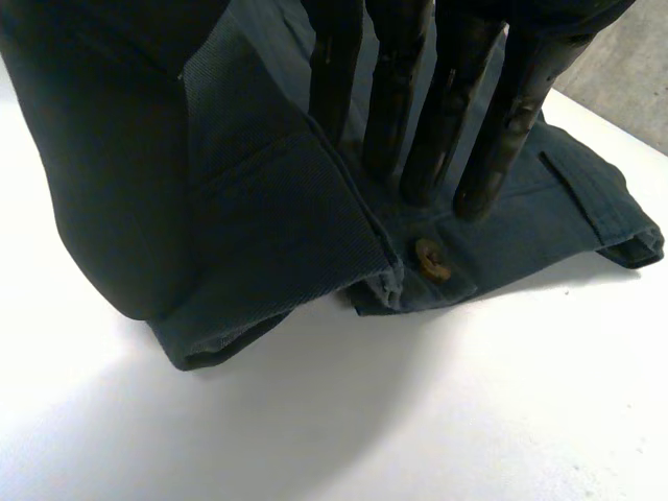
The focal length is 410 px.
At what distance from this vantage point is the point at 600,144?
1.695ft

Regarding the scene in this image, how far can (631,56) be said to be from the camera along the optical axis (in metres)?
0.557

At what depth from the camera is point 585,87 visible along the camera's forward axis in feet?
1.979

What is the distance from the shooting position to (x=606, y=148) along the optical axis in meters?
0.511

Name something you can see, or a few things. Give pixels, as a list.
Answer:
- brown button [430, 262]
- waistband [283, 223]

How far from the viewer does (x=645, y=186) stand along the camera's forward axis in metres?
0.463

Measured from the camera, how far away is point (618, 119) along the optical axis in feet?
1.914
